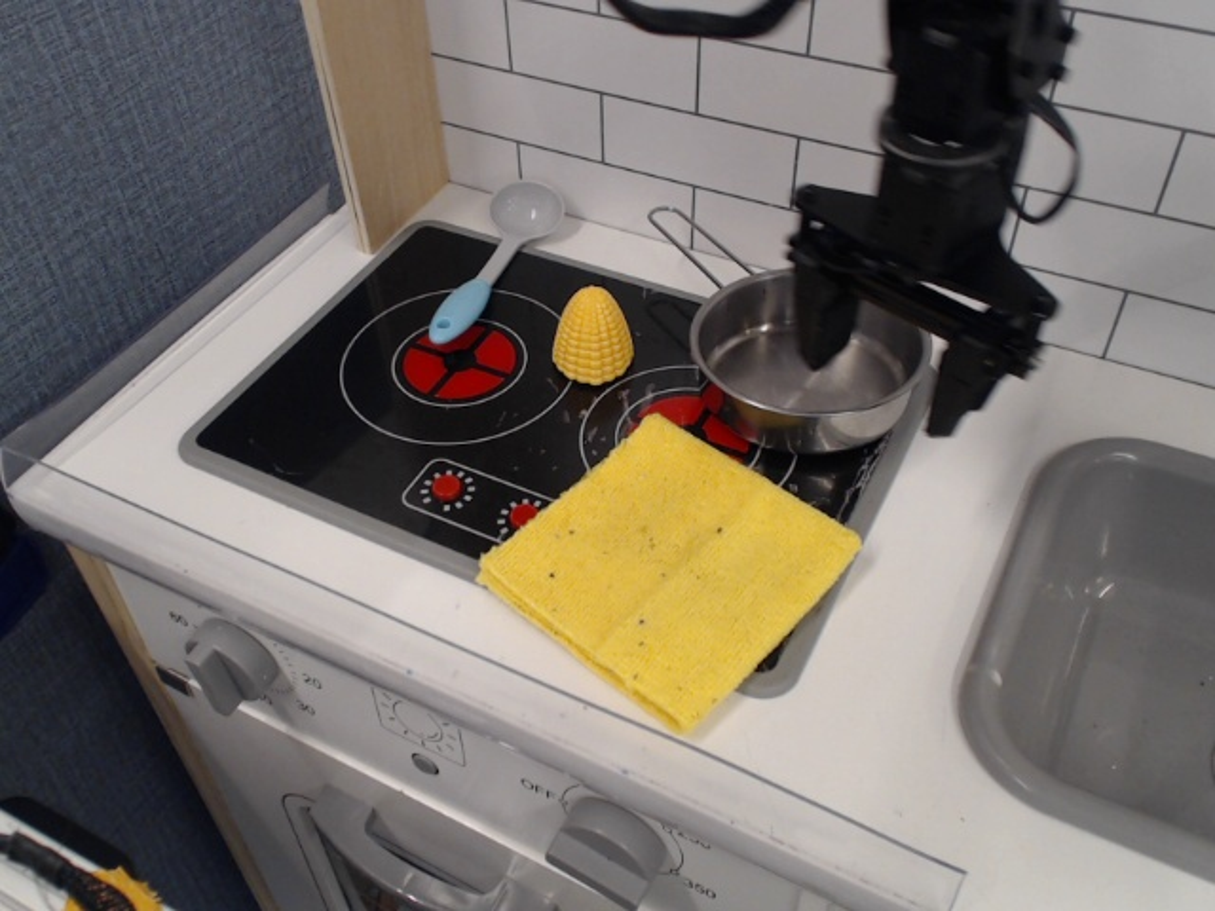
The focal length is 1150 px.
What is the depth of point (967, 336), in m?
0.387
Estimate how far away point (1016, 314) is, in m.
0.375
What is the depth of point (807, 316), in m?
0.435
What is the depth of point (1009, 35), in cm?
33.6
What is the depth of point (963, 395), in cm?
40.0
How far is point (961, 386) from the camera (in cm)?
39.8
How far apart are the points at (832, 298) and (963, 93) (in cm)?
10.6
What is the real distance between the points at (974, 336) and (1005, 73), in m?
0.086
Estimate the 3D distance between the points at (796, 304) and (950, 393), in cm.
6.8
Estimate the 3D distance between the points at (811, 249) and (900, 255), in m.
0.040
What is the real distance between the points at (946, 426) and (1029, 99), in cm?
11.7
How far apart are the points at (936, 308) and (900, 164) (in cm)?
6.3
